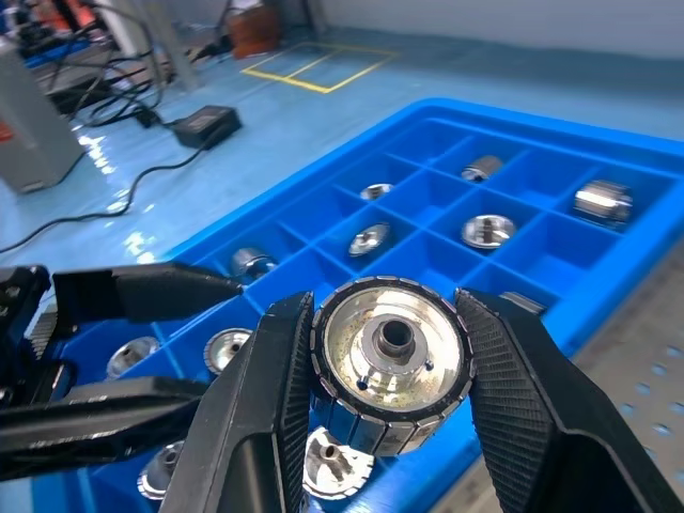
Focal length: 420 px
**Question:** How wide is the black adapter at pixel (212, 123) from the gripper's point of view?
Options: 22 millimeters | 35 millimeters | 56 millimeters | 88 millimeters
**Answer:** 88 millimeters

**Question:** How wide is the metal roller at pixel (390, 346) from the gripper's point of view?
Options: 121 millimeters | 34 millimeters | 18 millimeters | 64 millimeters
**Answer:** 34 millimeters

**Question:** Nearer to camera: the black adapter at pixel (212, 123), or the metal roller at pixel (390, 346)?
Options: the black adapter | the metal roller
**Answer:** the metal roller

